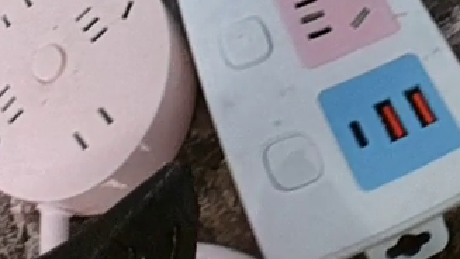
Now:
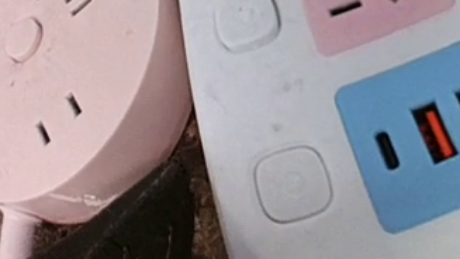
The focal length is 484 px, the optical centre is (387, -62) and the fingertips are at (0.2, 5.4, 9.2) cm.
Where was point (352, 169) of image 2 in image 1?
[335, 149]
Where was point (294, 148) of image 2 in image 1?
[292, 136]
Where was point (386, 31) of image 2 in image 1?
[351, 49]
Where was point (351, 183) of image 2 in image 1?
[335, 159]
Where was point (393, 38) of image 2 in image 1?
[356, 54]
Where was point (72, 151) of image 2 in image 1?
[108, 153]
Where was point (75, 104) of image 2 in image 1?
[106, 116]
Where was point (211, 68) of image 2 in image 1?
[221, 81]
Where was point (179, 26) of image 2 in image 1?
[185, 47]
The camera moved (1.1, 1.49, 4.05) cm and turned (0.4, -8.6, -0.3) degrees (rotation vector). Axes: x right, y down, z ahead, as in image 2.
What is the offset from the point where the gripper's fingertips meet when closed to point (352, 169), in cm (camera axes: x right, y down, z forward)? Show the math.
Same point in image 1: (335, 149)
Lens distortion: significant, but it mostly cancels in the depth
Without the rotation = (335, 149) rotated by (-0.4, 8.6, 0.3) degrees = (407, 152)
Shift in x = 407 − 352 = 55 px
Pixels from centre = 407 − 387 = 20 px
Depth = (focal length × move right − pixels from centre × move ahead) / shift = (484 × 1.1 − 20 × 4.05) / 55 = (532.4 − 81) / 55 = 451.4 / 55 = 8.2 cm
Right of the camera ≈ -0.6 cm
Down from the camera ≈ 4.2 cm
From the fingertips = (right, down, depth) − fingertips = (-0.6, 4.2, 8.2) − (0.2, 5.4, 9.2) = (-0.8, -1.2, -1.0) cm
Would closing now pinch that exact spot? maybe
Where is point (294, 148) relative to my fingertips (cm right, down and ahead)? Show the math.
Same point in image 1: (292, 136)
Lens distortion: significant, but it mostly cancels in the depth
Without the rotation = (292, 136) rotated by (-0.4, 8.6, 0.3) degrees = (365, 136)
Shift in x = 365 − 294 = 71 px
Pixels from centre = 365 − 387 = -22 px
Depth = (focal length × move right − pixels from centre × move ahead) / shift = (484 × 1.1 − (-22) × 4.05) / 71 = (532.4 − (-89.1)) / 71 = 621.5 / 71 = 8.8 cm
Right of the camera ≈ -1.8 cm
Down from the camera ≈ 4.1 cm
From the fingertips = (right, down, depth) − fingertips = (-1.8, 4.1, 8.8) − (0.2, 5.4, 9.2) = (-2.0, -1.3, -0.4) cm
Would closing now pinch that exact spot? maybe
